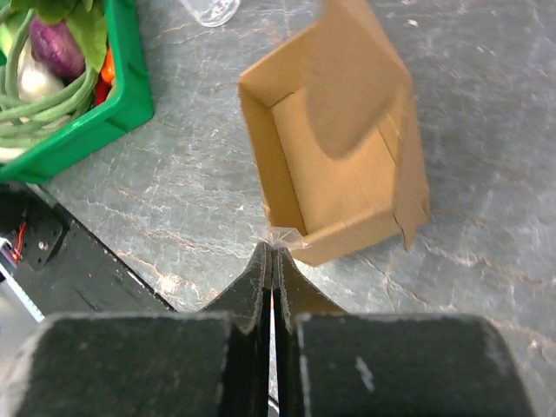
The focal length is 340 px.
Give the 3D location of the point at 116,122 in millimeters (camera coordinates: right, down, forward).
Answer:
(-186, -101, 394)

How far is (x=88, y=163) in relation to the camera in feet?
1.460

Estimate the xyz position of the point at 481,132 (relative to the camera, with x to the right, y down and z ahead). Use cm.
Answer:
(16.2, -6.1, 26.6)

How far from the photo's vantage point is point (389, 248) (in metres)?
0.277

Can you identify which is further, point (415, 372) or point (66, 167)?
point (66, 167)

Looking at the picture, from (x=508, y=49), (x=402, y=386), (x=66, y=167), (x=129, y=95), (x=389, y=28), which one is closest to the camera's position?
(x=402, y=386)

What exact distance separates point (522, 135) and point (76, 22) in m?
0.490

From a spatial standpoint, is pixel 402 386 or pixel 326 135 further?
pixel 326 135

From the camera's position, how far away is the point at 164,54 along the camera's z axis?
42.8 centimetres

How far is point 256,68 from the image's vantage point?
11.71 inches

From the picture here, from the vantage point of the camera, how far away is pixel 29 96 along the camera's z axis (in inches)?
16.14

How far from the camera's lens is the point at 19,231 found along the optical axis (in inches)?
17.87

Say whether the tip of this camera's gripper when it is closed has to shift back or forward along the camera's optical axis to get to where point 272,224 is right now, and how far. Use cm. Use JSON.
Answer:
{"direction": "forward", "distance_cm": 10.1}

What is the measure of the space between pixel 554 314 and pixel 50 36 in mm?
559

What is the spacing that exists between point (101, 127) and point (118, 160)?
46 millimetres

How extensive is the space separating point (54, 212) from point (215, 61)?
0.291 metres

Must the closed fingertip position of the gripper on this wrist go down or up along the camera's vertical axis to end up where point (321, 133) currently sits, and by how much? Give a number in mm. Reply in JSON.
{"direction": "up", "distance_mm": 44}

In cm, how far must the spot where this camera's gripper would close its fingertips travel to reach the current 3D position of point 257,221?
18.1

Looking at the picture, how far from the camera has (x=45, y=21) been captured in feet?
1.275

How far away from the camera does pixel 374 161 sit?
27.6 centimetres

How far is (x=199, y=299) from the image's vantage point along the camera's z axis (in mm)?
338

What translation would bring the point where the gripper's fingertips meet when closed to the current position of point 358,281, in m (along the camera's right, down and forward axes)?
(0.070, 0.042, 0.132)

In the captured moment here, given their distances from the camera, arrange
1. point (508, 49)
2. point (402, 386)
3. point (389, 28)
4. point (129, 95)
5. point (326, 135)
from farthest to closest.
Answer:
point (129, 95) > point (389, 28) > point (508, 49) > point (326, 135) > point (402, 386)

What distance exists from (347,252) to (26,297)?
1.402ft

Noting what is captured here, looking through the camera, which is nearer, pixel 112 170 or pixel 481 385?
pixel 481 385

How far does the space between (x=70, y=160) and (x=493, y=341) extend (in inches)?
20.03

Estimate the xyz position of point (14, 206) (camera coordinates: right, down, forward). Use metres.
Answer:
(-0.342, -0.004, 0.438)
